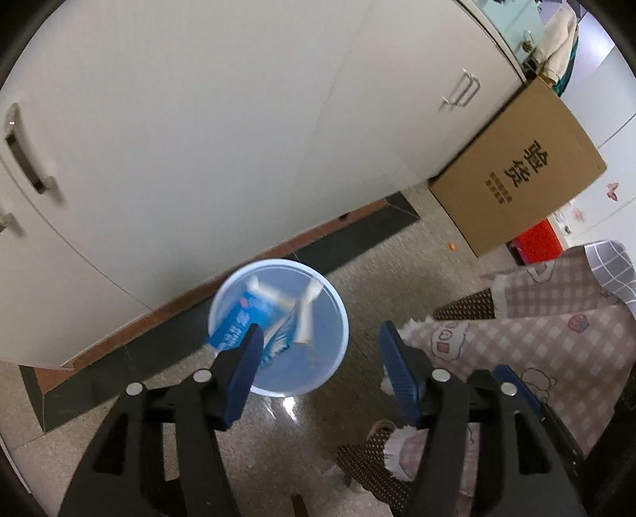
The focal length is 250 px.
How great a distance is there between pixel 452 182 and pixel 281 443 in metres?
1.234

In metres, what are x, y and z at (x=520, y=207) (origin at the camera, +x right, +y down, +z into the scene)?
(0.851, -0.247, 0.756)

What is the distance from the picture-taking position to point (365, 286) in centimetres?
78.8

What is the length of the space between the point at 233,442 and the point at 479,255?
1.263 metres

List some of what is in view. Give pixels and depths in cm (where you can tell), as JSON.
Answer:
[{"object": "blue-and-white carton", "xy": [254, 318]}, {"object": "bin", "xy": [338, 314], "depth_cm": 44.8}]

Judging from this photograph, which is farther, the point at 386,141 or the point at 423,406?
the point at 386,141

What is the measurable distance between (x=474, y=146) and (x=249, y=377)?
3.769 feet

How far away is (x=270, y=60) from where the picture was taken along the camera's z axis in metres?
0.172

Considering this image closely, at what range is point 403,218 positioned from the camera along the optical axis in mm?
963

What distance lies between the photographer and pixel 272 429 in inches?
21.45

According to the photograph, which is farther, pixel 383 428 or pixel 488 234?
pixel 488 234

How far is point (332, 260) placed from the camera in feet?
2.584

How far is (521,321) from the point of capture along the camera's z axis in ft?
0.693

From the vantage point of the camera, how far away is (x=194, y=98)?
16.6 centimetres

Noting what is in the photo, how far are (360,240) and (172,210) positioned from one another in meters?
0.661

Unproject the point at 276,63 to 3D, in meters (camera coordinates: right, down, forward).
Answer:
(-0.044, -0.202, 0.180)

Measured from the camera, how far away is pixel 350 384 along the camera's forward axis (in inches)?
25.73

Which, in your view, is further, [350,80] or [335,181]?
[335,181]
